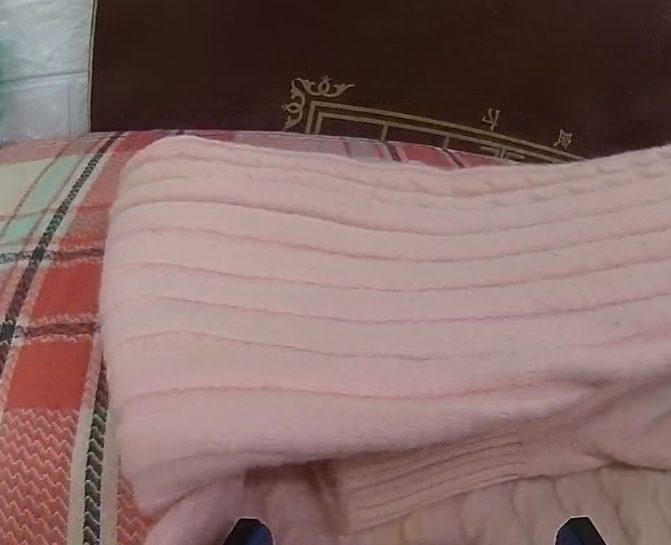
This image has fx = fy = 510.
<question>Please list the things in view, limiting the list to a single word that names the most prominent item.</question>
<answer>Garment</answer>
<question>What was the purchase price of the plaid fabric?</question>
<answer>The price of the plaid fabric cannot be determined from the photo.</answer>
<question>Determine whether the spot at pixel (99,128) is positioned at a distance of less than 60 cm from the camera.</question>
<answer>yep</answer>
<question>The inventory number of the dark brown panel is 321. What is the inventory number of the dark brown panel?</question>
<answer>321</answer>
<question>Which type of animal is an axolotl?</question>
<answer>An amphibian</answer>
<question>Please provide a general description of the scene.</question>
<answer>A pink ribbed knitted garment lies folded on a plaid fabric in red, pale and dark tones. Behind it stands a dark brown panel decorated with gold-coloured lines and ornamental scrollwork. A pale surface is partly visible at the upper left.</answer>
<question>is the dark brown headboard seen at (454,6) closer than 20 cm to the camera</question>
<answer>nope</answer>
